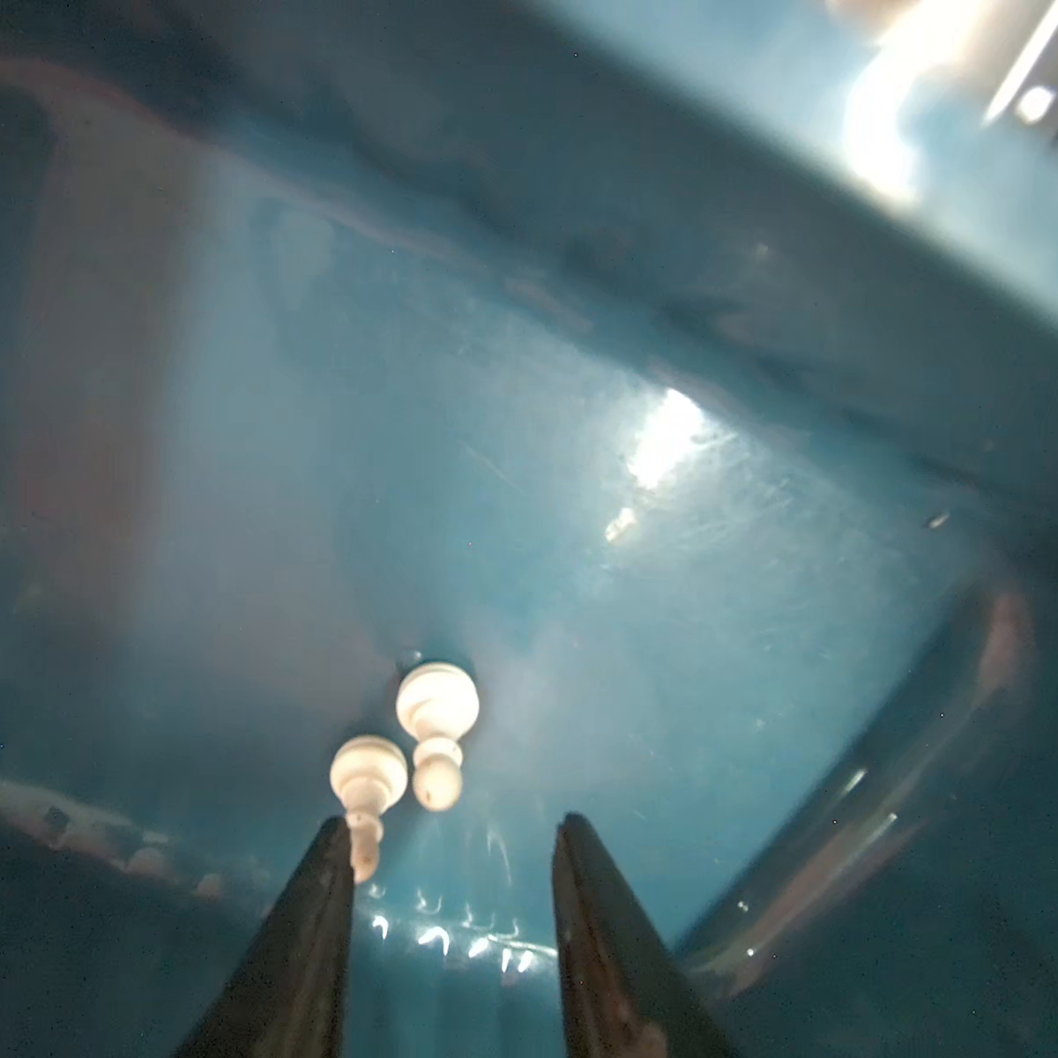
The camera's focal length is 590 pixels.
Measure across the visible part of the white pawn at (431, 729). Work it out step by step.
Real span ≈ 2.3 cm
Edge pixels: (417, 798), (446, 663)
Span in pixels = √((446 − 417)² + (798 − 663)²) = 138 px
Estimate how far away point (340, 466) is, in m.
0.100
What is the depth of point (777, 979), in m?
0.139
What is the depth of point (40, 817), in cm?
12.9
